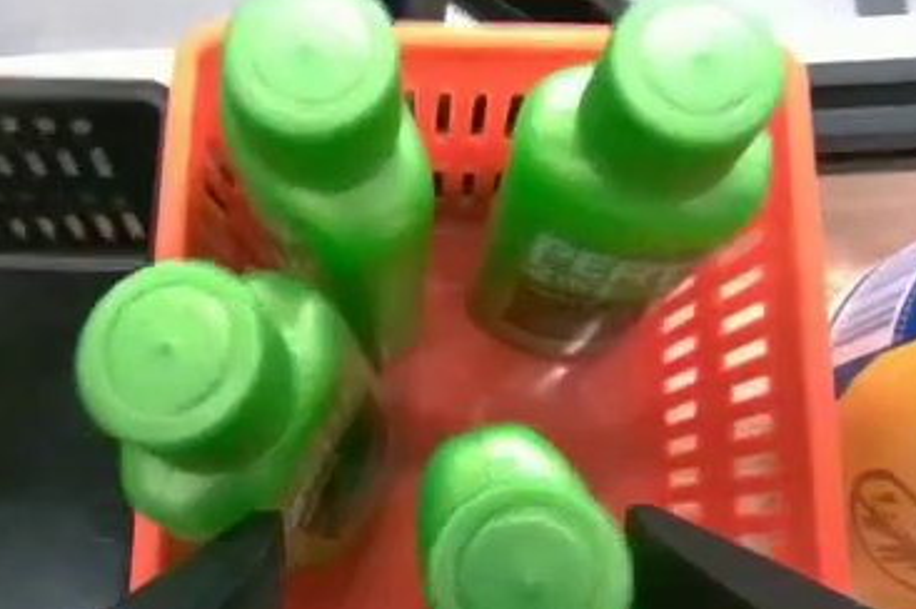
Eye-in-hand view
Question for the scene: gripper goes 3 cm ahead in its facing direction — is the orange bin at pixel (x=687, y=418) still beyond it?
Yes.
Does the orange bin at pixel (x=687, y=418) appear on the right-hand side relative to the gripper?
Yes.
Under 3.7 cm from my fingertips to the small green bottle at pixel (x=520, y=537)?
Yes.
